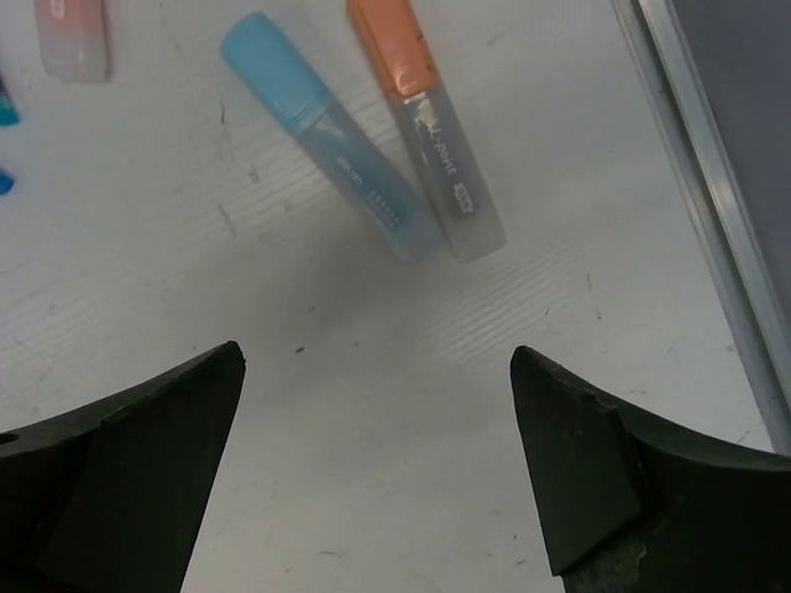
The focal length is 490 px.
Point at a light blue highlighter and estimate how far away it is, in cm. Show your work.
Position in the image: (326, 135)
Endpoints: (235, 25), (430, 247)
Apparent size = √((430 - 235)² + (247 - 25)²) = 295 px
Actual size ≈ 11.7 cm
Depth = focal length · actual size / apparent size = 490 · 11.7 / 295 = 19.4 cm
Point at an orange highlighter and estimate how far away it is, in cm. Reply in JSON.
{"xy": [425, 129], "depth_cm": 19.9}
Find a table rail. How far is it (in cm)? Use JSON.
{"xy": [706, 185], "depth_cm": 22.1}
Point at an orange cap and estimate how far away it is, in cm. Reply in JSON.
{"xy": [386, 50], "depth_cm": 18.8}
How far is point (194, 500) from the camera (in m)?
0.117
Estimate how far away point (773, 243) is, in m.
0.227
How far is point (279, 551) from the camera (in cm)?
27.0
